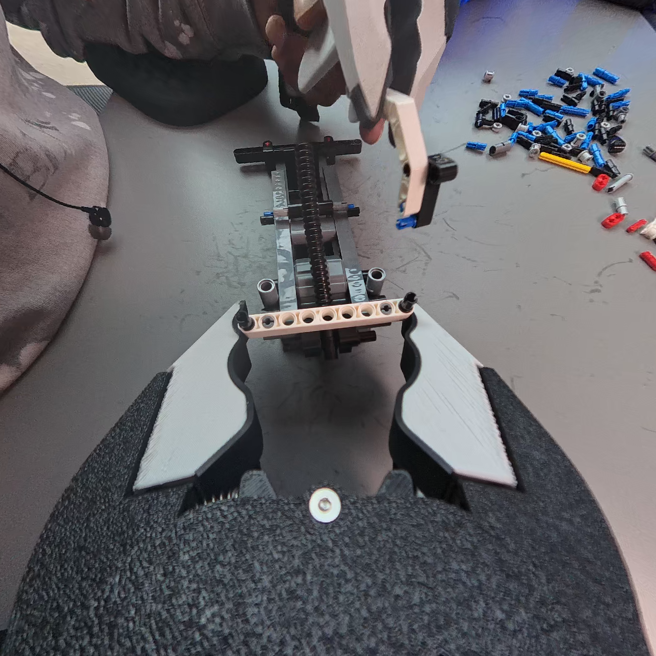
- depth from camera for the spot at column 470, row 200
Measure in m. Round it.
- ~0.22 metres.
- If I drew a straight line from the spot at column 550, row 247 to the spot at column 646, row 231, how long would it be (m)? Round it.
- ~0.07 metres.
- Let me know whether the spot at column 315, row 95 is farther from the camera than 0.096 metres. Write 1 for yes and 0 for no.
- 1
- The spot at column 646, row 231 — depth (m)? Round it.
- ~0.20 metres.
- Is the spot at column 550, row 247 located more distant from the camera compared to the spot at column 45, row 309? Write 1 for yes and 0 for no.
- 1
